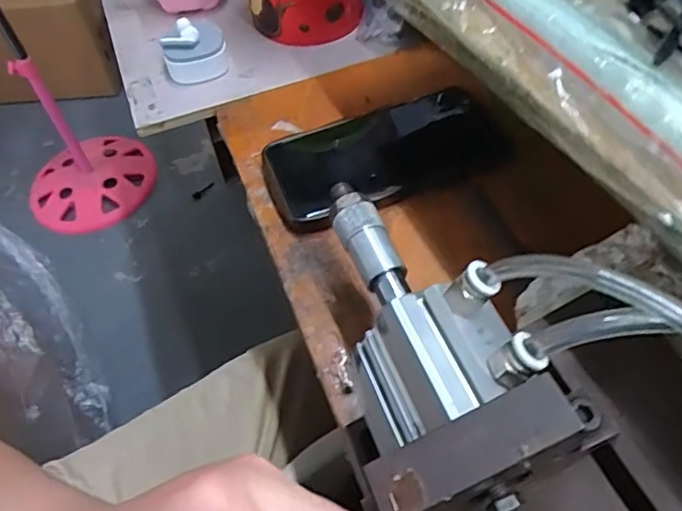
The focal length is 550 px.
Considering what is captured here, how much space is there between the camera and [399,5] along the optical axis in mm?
293

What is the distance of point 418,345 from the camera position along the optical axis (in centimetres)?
21.9

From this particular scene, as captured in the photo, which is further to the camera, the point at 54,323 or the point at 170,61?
the point at 54,323

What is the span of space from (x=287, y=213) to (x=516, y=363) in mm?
203

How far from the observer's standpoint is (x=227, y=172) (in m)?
1.260

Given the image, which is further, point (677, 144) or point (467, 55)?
point (467, 55)

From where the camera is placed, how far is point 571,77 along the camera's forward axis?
22.3cm

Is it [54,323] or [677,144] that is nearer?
[677,144]

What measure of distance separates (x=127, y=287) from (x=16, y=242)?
39.1cm

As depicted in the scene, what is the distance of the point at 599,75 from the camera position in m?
0.216

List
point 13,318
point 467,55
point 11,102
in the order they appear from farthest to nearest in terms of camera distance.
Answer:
1. point 11,102
2. point 13,318
3. point 467,55

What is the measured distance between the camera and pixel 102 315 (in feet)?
3.801

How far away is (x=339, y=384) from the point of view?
1.012ft

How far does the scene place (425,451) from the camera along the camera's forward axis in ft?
0.635

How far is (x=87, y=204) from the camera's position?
129.1 cm

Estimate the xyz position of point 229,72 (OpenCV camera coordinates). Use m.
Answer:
(-0.098, -0.161, 0.459)

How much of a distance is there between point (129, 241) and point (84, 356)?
44.9cm

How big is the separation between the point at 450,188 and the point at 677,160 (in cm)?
18.1

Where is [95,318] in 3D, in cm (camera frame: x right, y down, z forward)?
(-51.8, 12.6, 115.9)

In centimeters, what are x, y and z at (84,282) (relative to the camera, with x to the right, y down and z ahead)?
(-56.4, 5.5, 119.6)

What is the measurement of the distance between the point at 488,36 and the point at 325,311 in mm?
174

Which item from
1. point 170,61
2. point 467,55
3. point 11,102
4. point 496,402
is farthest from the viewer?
point 11,102

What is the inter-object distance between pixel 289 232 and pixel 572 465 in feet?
0.662
